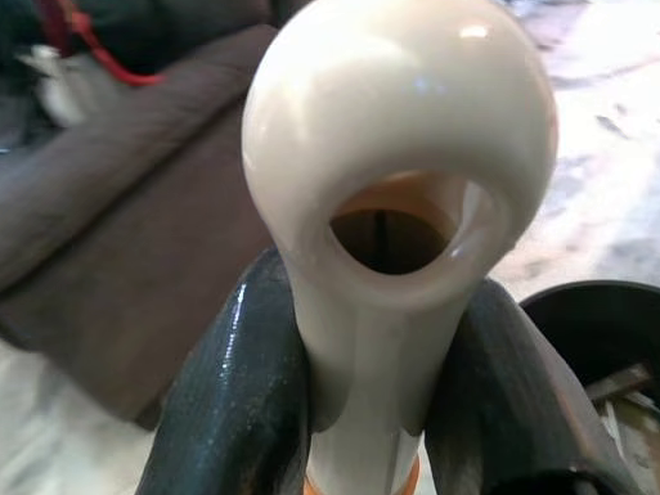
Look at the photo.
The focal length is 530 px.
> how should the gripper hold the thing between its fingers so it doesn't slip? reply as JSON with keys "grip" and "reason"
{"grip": "squeeze firmly from both sides on the narrower shaft below the rounded end", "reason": "the surface looks smooth and glossy, and the wider end helps stop it sliding down through the fingers"}
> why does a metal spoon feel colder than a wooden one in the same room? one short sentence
Metal conducts heat away from your hand faster than wood does.
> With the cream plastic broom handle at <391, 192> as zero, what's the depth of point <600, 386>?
63.2 cm
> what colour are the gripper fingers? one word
Black
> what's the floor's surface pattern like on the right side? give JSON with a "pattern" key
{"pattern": "mottled, pale with uneven grey patches"}
